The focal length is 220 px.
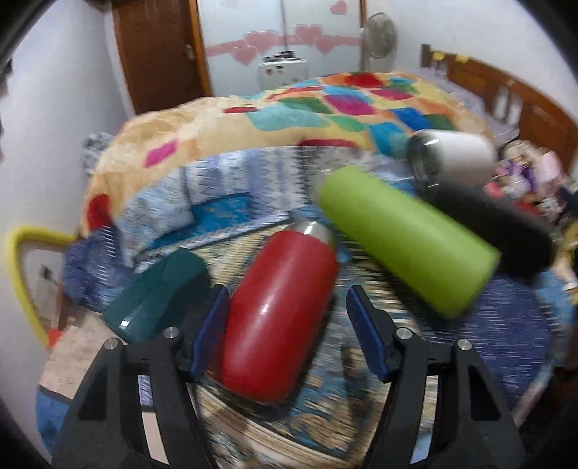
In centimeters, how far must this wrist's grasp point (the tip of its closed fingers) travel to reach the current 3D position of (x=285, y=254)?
2.2

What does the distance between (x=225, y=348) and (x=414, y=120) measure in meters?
0.78

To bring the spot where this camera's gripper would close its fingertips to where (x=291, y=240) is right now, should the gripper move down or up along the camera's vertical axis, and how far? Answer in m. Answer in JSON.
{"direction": "up", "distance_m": 0.029}

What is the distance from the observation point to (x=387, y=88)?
2.452 ft

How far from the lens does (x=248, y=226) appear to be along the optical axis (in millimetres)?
244

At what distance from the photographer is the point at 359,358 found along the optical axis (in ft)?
0.44

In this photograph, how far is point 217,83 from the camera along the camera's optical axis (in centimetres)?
149.8

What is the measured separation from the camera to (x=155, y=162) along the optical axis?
0.39 meters

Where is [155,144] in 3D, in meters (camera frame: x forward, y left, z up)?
(0.442, 0.330, 0.216)

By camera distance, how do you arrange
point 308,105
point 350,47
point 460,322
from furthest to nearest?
point 350,47
point 308,105
point 460,322

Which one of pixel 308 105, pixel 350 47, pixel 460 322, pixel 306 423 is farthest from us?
pixel 350 47

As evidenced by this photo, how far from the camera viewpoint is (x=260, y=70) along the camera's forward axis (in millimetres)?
1270

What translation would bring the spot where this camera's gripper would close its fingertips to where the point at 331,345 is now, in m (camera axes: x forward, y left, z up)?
(0.015, -0.030, -0.047)

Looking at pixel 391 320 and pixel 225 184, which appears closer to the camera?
pixel 391 320

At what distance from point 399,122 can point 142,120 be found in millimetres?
799

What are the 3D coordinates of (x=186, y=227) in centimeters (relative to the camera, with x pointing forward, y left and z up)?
(36.6, 18.3, 0.9)

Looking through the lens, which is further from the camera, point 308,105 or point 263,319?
point 308,105

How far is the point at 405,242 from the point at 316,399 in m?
0.13

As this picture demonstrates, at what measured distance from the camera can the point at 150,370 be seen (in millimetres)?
50

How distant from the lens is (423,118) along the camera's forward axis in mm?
595

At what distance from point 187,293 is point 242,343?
6.2 centimetres

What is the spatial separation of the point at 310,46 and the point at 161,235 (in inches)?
78.94

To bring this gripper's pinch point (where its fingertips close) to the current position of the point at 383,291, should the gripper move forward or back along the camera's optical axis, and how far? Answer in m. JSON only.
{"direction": "forward", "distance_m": 0.040}

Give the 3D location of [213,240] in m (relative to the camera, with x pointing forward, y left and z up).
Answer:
(0.234, 0.084, -0.009)

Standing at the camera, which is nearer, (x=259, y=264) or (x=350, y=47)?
(x=259, y=264)

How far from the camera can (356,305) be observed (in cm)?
9.9

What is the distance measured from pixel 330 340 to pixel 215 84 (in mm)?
2008
